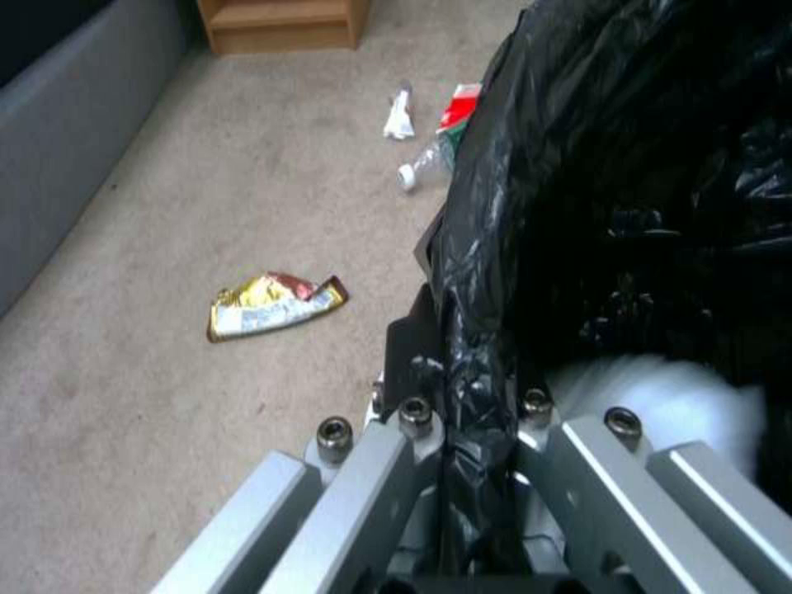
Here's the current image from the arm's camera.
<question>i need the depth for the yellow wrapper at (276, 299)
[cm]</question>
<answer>About 59.3 cm.</answer>
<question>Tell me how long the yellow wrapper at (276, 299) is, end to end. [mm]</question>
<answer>About 195 mm.</answer>
